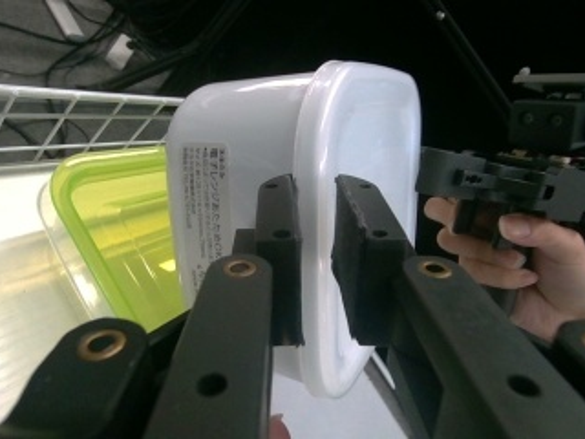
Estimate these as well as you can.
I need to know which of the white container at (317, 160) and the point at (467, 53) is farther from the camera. the point at (467, 53)
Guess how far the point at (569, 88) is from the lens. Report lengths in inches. 9.6 inches
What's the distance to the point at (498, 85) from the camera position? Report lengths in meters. 1.120 meters
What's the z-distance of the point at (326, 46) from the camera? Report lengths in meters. 1.296 meters
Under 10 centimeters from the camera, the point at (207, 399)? yes
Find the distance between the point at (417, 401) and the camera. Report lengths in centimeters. 7.2 centimeters
